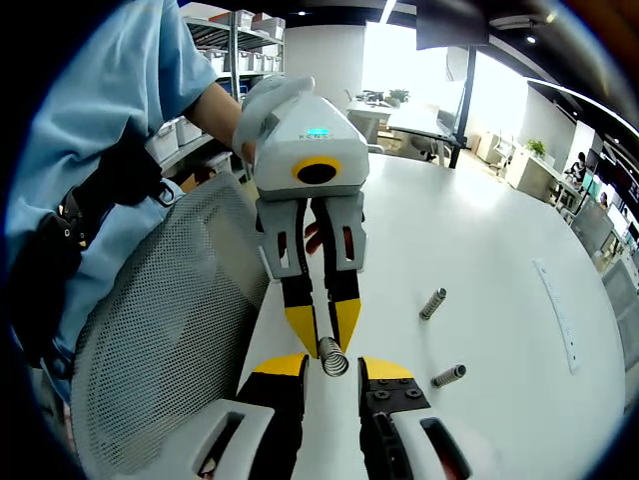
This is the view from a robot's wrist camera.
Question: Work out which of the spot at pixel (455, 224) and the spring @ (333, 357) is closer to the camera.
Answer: the spring @ (333, 357)

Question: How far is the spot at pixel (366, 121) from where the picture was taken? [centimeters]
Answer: approximately 198.7 cm

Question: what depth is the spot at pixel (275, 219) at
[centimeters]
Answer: approximately 15.5 cm

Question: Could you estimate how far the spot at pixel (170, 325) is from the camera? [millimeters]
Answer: approximately 185 mm

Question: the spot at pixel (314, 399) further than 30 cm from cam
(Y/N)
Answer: N

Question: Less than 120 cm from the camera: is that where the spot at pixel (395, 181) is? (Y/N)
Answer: Y

